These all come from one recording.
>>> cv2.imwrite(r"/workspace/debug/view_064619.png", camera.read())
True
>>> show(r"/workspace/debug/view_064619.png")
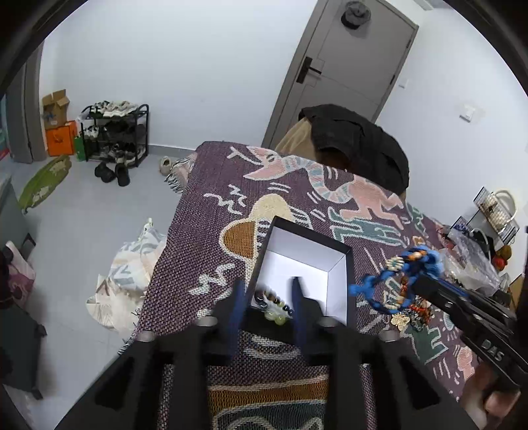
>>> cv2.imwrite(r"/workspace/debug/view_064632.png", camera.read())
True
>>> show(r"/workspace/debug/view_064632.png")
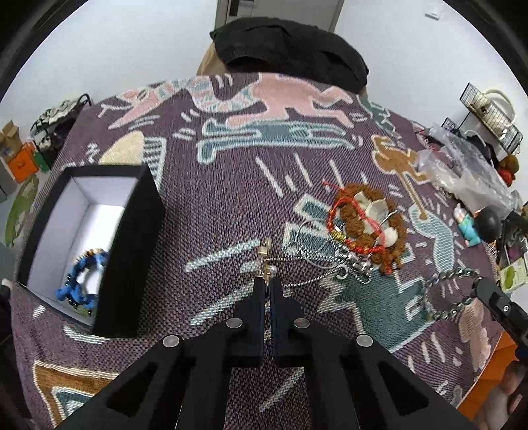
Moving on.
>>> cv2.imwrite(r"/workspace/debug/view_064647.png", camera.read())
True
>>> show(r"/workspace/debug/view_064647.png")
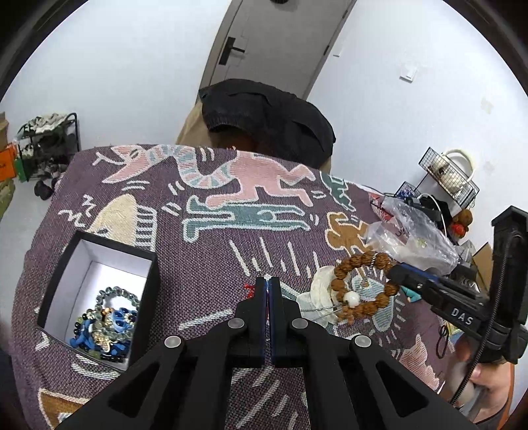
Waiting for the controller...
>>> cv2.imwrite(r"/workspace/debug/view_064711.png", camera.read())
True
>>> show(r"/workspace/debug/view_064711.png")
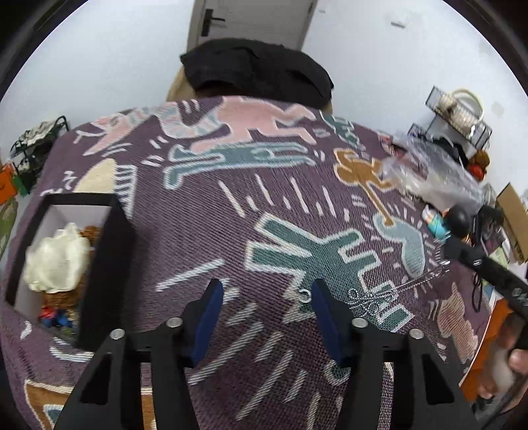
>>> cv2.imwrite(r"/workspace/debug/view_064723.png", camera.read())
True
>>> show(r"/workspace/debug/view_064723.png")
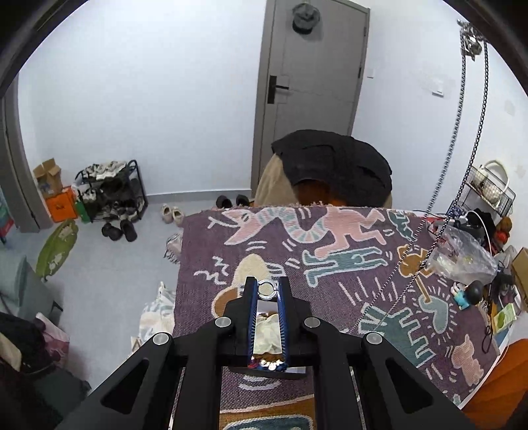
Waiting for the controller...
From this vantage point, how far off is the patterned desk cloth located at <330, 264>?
about 42.3 cm
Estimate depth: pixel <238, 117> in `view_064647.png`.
about 50.7 cm
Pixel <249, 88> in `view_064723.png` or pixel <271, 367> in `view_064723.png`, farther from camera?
pixel <249, 88> in `view_064723.png`
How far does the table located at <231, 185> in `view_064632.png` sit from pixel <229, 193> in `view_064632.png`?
about 1.0 cm
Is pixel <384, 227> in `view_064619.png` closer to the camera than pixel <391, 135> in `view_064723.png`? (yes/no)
yes
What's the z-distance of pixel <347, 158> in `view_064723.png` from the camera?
about 68.0 cm
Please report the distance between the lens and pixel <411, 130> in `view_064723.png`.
about 93.9 cm
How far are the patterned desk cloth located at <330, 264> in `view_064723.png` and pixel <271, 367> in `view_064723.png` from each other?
about 25.3 cm
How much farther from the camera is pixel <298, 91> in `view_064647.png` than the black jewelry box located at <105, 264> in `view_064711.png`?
131.9 cm
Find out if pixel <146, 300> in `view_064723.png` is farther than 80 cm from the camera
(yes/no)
yes
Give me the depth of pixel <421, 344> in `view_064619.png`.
about 22.3 cm
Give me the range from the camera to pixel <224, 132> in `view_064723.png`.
about 147.4 cm
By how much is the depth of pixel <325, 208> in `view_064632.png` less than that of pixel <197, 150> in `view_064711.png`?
6.5 cm
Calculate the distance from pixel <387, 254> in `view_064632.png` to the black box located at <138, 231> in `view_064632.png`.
about 20.6 cm
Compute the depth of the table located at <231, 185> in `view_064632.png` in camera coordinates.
about 19.8 cm
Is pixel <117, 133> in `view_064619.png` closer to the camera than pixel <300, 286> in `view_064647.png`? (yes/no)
no
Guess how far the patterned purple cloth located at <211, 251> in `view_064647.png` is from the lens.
about 26.7 cm
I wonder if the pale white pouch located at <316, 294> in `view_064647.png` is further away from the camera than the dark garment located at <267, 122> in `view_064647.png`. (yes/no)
no
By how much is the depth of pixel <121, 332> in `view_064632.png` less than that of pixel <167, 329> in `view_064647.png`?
8.5 cm
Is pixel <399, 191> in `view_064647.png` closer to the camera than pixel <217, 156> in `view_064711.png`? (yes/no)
no
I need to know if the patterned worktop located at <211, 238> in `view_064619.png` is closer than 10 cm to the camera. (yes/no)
no
